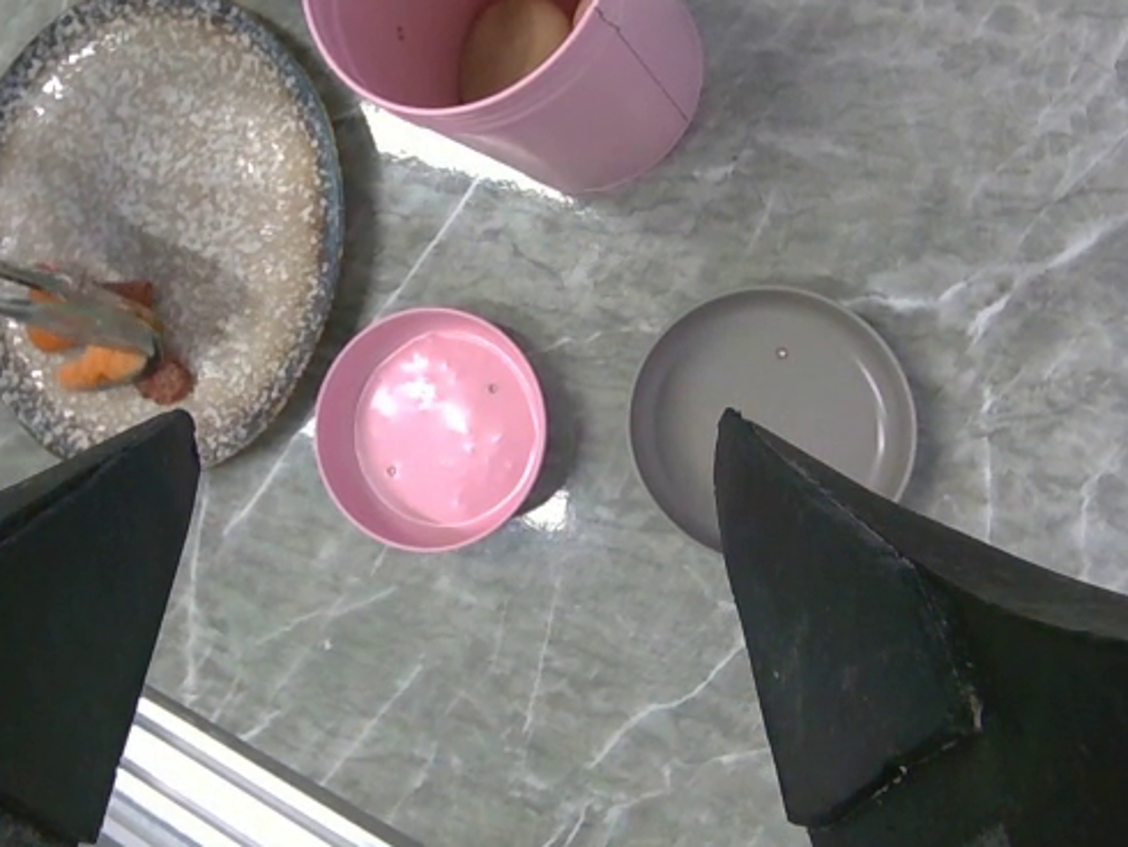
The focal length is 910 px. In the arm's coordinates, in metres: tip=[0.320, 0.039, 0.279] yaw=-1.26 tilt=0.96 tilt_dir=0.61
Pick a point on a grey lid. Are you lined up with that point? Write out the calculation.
Grey lid: pixel (779, 355)
Where the gripper would land if lowered straight down: (714, 381)
Error right in the picture ≈ 0.026 m
Error up in the picture ≈ 0.010 m
Picture right, in the arm's axes = (cos(yaw), sin(yaw)) = (cos(-1.26), sin(-1.26)) = (0.306, -0.952)
Picture up, in the arm's axes = (-sin(yaw), cos(yaw)) = (0.952, 0.306)
Move = error right * picture right + error up * picture up = 0.026 * (0.306, -0.952) + 0.010 * (0.952, 0.306) = (0.017, -0.022) m
Target = tip + move = (0.320, 0.039) + (0.017, -0.022) = (0.337, 0.017) m
Length of the move = sqrt(0.017^2 + (-0.022)^2) = 0.028 m
Lined up (within 0.02 m)? 0.028 >= 0.02, so no
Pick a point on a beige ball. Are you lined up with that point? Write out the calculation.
Beige ball: pixel (514, 37)
Where the gripper would land if lowered straight down: (714, 381)
Error right in the picture ≈ -0.077 m
Error up in the picture ≈ 0.147 m
Picture right, in the arm's axes = (cos(yaw), sin(yaw)) = (cos(-1.26), sin(-1.26)) = (0.306, -0.952)
Picture up, in the arm's axes = (-sin(yaw), cos(yaw)) = (0.952, 0.306)
Move = error right * picture right + error up * picture up = -0.077 * (0.306, -0.952) + 0.147 * (0.952, 0.306) = (0.116, 0.118) m
Target = tip + move = (0.320, 0.039) + (0.116, 0.118) = (0.436, 0.157) m
Length of the move = sqrt(0.116^2 + 0.118^2) = 0.165 m
Lined up (within 0.02 m)? 0.165 >= 0.02, so no
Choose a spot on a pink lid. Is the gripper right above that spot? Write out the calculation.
Pink lid: pixel (431, 408)
Where the gripper would land if lowered straight down: (714, 381)
Error right in the picture ≈ -0.134 m
Error up in the picture ≈ -0.015 m
Picture right, in the arm's axes = (cos(yaw), sin(yaw)) = (cos(-1.26), sin(-1.26)) = (0.306, -0.952)
Picture up, in the arm's axes = (-sin(yaw), cos(yaw)) = (0.952, 0.306)
Move = error right * picture right + error up * picture up = -0.134 * (0.306, -0.952) + (-0.015) * (0.952, 0.306) = (-0.055, 0.123) m
Target = tip + move = (0.320, 0.039) + (-0.055, 0.123) = (0.265, 0.162) m
Length of the move = sqrt((-0.055)^2 + 0.123^2) = 0.135 m
Lined up (within 0.02 m)? 0.135 >= 0.02, so no
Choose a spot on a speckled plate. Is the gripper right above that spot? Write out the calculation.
Speckled plate: pixel (155, 143)
Where the gripper would land if lowered straight down: (714, 381)
Error right in the picture ≈ -0.306 m
Error up in the picture ≈ 0.130 m
Picture right, in the arm's axes = (cos(yaw), sin(yaw)) = (cos(-1.26), sin(-1.26)) = (0.306, -0.952)
Picture up, in the arm's axes = (-sin(yaw), cos(yaw)) = (0.952, 0.306)
Move = error right * picture right + error up * picture up = -0.306 * (0.306, -0.952) + 0.130 * (0.952, 0.306) = (0.030, 0.331) m
Target = tip + move = (0.320, 0.039) + (0.030, 0.331) = (0.350, 0.370) m
Length of the move = sqrt(0.030^2 + 0.331^2) = 0.332 m
Lined up (within 0.02 m)? 0.332 >= 0.02, so no
